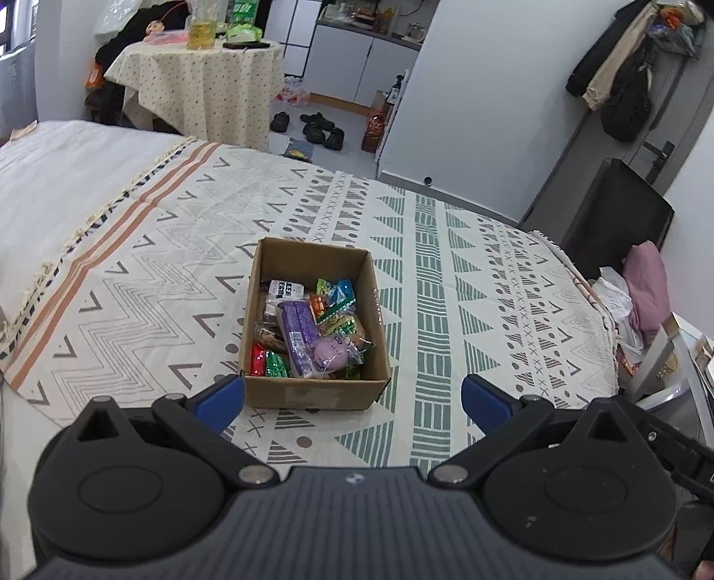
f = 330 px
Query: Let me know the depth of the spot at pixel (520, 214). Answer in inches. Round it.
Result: 72
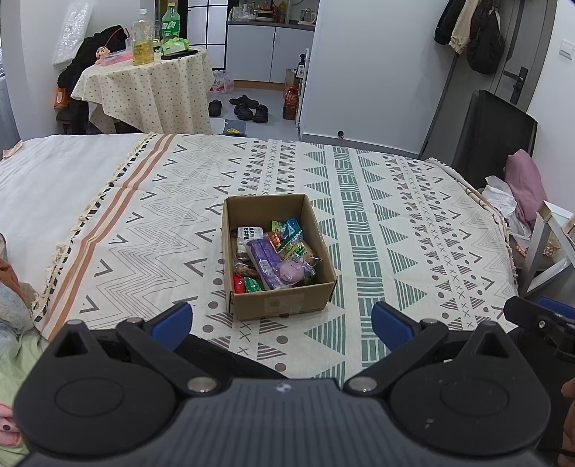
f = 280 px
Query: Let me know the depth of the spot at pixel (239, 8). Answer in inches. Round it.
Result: 87
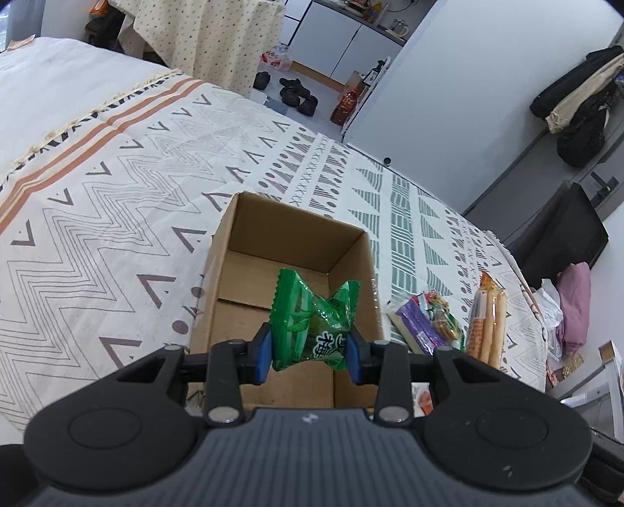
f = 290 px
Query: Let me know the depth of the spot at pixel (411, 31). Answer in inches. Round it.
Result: 81
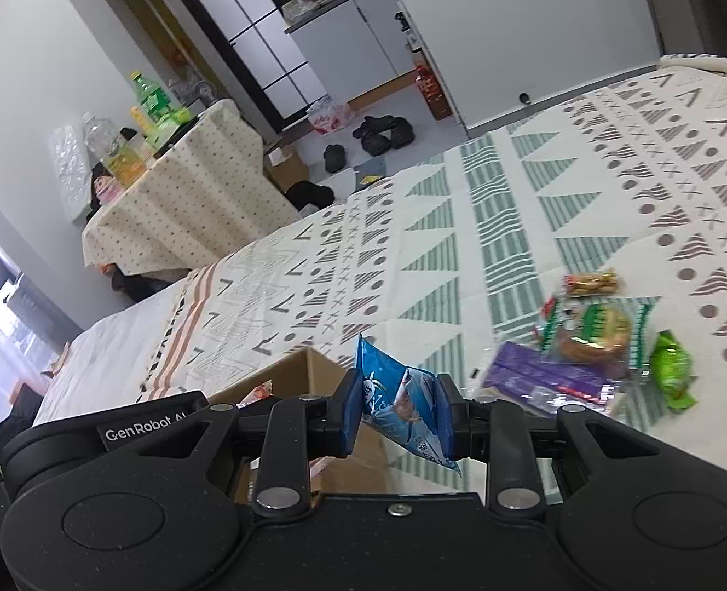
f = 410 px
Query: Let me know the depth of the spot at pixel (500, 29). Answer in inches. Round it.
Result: 49
